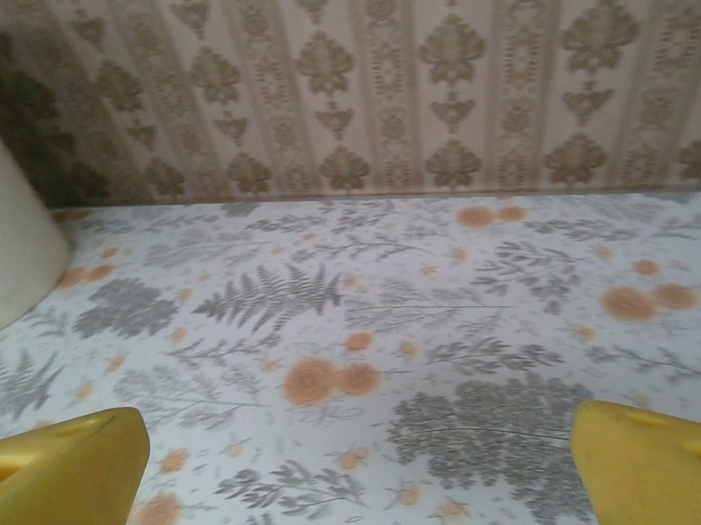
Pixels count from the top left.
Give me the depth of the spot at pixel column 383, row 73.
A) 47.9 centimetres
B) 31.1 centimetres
A
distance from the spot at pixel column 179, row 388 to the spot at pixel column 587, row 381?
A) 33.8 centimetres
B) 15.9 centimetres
A
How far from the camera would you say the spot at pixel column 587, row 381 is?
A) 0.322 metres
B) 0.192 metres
A
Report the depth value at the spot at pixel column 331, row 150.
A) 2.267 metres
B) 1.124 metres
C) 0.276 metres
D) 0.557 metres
D
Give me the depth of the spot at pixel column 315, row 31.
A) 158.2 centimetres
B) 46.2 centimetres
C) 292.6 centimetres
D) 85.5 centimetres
B
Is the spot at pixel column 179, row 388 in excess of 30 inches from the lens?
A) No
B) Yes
A
